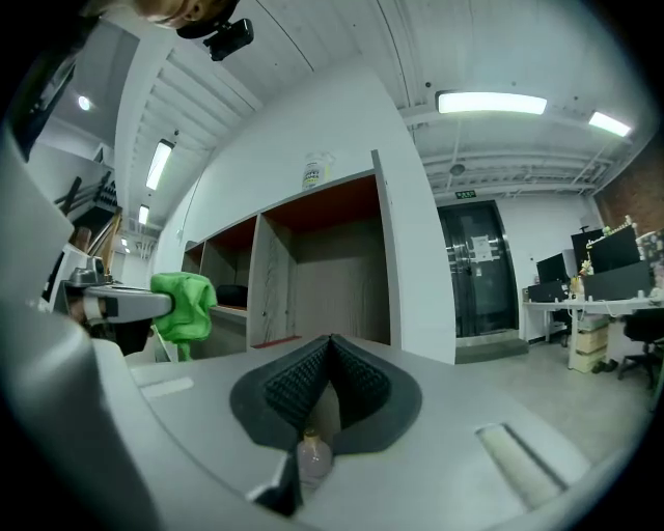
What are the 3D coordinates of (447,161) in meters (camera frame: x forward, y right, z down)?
(1.642, 1.565, -1.363)

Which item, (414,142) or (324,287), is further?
(414,142)

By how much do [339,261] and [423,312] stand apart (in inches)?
7.95

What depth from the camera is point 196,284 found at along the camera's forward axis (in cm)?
15.0

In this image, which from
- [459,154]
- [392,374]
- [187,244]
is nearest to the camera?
[392,374]

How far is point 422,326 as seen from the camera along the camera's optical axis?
24.7 cm

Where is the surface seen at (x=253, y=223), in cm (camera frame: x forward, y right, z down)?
(35.9, -19.6, -9.3)

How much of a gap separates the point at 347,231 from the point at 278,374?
33.3 cm

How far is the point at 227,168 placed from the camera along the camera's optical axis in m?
0.895

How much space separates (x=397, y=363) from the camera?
2.68 inches

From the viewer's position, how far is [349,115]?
46.0cm

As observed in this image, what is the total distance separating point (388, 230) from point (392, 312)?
0.315 ft

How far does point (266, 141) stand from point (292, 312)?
89.8 cm

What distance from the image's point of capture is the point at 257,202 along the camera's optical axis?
56.4cm

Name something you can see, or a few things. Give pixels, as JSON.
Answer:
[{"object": "green cloth", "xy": [184, 305]}]

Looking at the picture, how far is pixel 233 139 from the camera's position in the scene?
1.103m

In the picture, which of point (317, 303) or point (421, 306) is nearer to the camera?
point (421, 306)

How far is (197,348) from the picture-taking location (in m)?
0.594
